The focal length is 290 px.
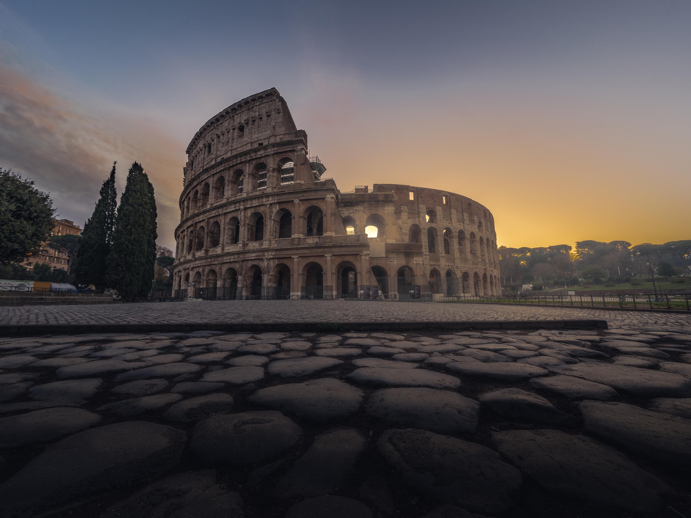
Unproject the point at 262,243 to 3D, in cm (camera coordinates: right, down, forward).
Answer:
(-619, -118, 2191)

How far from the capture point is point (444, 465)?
3.11 ft

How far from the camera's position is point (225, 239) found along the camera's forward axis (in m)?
23.8

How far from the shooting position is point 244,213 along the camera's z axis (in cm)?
2300

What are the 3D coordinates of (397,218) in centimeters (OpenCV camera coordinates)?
(503, -392, 2814)

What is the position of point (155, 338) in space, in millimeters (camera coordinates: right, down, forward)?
(-2381, 1000, 3675)

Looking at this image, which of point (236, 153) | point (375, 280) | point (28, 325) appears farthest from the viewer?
point (236, 153)

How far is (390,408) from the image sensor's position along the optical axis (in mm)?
1443

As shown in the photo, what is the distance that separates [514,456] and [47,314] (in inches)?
405

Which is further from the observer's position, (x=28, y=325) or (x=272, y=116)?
(x=272, y=116)

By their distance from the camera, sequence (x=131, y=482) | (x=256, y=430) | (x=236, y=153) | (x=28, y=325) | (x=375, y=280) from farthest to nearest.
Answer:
(x=236, y=153)
(x=375, y=280)
(x=28, y=325)
(x=256, y=430)
(x=131, y=482)

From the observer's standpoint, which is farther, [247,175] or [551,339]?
[247,175]

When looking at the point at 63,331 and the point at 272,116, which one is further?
the point at 272,116

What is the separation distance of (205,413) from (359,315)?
5.34m

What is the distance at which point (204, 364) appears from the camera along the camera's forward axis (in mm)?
2385

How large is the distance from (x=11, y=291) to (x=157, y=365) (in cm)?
2217

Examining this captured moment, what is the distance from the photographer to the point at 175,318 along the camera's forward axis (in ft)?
19.7

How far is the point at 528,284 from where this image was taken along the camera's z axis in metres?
61.5

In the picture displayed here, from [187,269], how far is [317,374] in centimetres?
2874

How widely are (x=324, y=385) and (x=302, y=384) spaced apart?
0.47 ft

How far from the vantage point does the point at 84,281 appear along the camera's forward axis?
2168cm

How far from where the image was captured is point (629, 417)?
50.9 inches

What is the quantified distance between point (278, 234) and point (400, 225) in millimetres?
12017
